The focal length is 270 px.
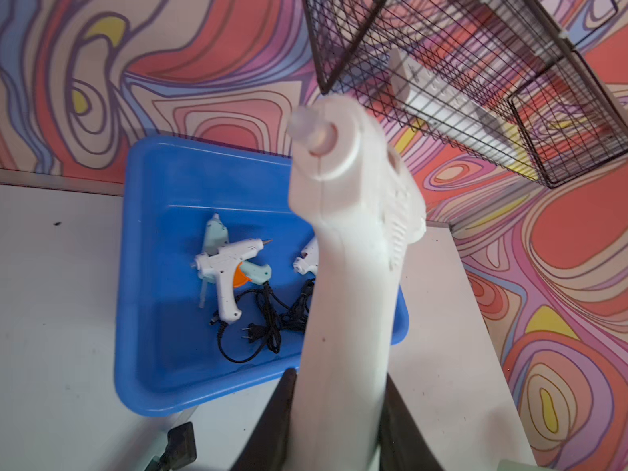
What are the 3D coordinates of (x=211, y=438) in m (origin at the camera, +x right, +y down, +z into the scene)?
(-0.134, 0.253, 0.371)

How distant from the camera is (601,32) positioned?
0.354 metres

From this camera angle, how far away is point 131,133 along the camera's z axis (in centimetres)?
39.0

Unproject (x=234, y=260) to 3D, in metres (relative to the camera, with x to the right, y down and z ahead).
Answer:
(-0.121, 0.036, 0.428)

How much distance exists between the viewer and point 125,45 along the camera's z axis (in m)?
0.298

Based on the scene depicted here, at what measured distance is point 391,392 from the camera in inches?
3.11

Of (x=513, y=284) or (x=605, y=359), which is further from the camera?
(x=513, y=284)

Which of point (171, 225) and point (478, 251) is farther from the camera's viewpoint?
point (478, 251)

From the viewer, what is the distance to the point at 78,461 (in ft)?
1.030

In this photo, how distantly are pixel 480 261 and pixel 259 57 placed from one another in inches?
32.23

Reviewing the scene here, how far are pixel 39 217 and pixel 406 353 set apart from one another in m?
0.651

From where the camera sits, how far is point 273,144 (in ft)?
1.492

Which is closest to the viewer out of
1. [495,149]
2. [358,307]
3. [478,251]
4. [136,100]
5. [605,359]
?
[358,307]

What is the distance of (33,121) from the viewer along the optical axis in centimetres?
35.2

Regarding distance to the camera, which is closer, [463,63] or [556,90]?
[463,63]

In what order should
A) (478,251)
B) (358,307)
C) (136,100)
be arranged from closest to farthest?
(358,307) < (136,100) < (478,251)

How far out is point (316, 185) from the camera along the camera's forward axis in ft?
0.225

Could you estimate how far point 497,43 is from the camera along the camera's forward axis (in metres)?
0.355

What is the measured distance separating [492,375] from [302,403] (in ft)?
2.669

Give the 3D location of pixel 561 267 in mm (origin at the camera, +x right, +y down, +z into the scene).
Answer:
(626, 75, 634)

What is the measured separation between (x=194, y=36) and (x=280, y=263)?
340mm

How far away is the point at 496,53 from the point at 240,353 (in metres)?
0.563

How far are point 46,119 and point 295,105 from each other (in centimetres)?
30.9
